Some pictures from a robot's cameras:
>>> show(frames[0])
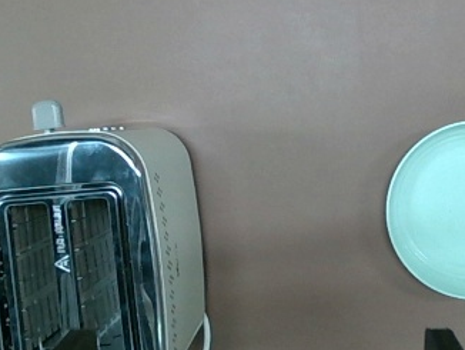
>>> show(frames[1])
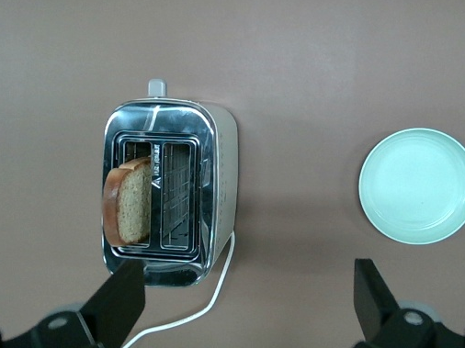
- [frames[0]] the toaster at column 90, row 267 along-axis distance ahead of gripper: 30.8 centimetres
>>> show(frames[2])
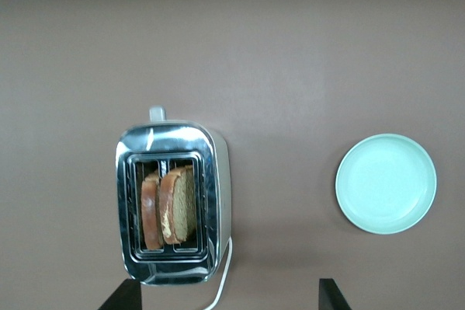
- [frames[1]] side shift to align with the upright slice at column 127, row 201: Left by 16.9 centimetres
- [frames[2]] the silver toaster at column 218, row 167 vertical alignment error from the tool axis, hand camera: Up by 4.0 centimetres
